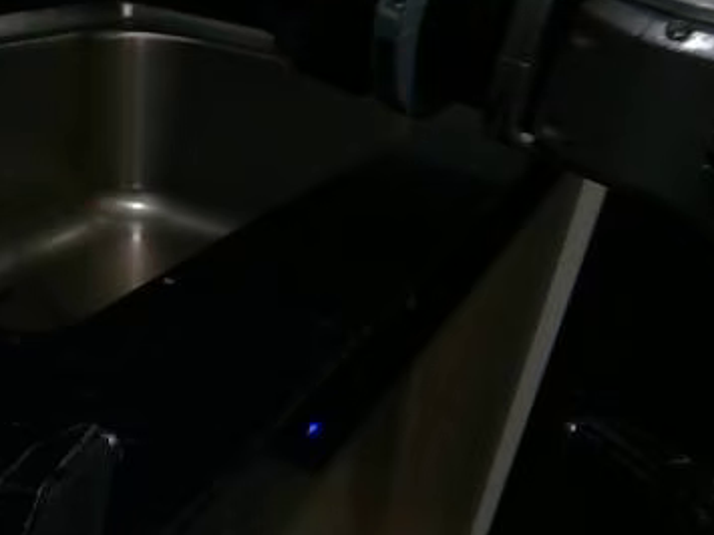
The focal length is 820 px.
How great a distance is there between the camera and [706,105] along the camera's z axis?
0.21 metres

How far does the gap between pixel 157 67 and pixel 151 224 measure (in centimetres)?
14.2

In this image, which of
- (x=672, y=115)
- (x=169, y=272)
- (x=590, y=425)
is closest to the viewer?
(x=590, y=425)

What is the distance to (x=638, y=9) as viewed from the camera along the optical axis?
0.22m

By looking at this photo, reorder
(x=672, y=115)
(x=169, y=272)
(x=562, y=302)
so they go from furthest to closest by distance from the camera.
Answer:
(x=562, y=302) → (x=169, y=272) → (x=672, y=115)

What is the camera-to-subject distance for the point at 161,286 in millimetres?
258

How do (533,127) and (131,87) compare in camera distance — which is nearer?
(533,127)

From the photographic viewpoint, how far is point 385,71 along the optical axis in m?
0.25

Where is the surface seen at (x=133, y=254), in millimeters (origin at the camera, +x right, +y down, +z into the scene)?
(-203, -13, 726)

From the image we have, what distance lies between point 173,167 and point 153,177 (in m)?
0.02

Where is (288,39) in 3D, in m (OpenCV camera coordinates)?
(-0.023, -0.075, 0.270)

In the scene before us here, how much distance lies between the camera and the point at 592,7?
0.22m

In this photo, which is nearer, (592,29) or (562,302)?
(592,29)

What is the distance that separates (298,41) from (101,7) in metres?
0.53

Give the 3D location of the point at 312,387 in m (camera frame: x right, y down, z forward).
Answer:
(-0.013, 0.034, 0.228)

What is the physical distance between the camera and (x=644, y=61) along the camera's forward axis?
0.712ft

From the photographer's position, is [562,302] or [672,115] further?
[562,302]

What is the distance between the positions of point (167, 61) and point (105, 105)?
0.227ft

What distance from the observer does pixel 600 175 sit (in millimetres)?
235

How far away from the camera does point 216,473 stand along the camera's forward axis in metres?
0.19

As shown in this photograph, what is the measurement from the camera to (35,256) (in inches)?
26.82

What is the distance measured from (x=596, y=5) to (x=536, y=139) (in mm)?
40
